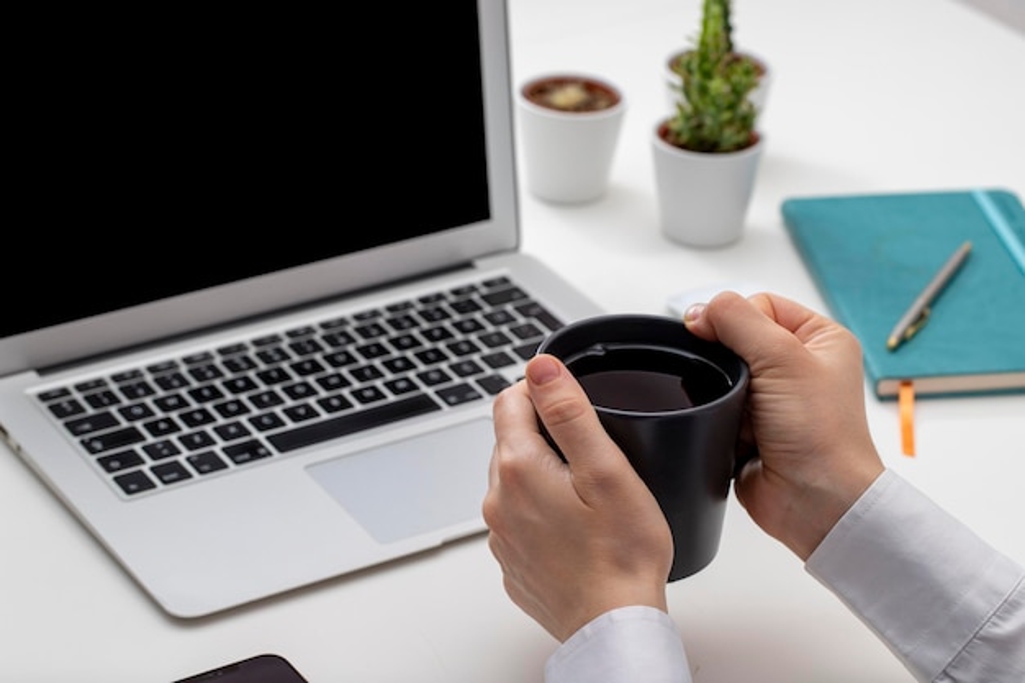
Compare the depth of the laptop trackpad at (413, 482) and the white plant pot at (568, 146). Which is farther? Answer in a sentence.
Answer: As for the laptop trackpad at (413, 482) and the white plant pot at (568, 146), the farther away is the white plant pot.
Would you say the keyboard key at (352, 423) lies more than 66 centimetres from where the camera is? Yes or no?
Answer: Yes
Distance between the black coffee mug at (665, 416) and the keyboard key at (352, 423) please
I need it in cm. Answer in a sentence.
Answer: The black coffee mug at (665, 416) and the keyboard key at (352, 423) are 26 centimetres apart.
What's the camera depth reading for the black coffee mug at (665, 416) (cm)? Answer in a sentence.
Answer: From where the picture was taken, the black coffee mug at (665, 416) is about 102 centimetres away.
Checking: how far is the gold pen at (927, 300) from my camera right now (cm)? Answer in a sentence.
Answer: The estimated depth of the gold pen at (927, 300) from the camera is 135 centimetres.
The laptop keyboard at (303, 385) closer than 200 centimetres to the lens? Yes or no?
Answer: Yes
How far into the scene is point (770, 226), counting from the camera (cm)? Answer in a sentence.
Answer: Looking through the camera, point (770, 226) is about 146 centimetres away.
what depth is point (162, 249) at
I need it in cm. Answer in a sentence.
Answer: Point (162, 249) lies at roughly 126 centimetres from the camera.
